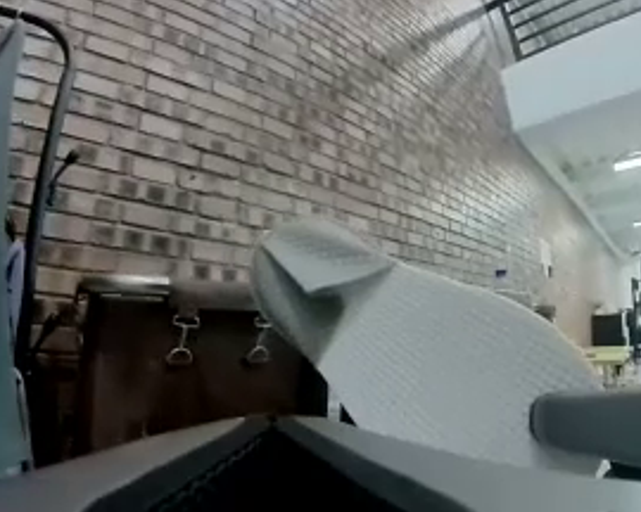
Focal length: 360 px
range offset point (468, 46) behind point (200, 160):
5.1 feet
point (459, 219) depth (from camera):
6.0 feet
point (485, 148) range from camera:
7.4 feet
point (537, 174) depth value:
10.3 feet
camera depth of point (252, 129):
3.3 feet
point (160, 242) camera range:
2.6 feet
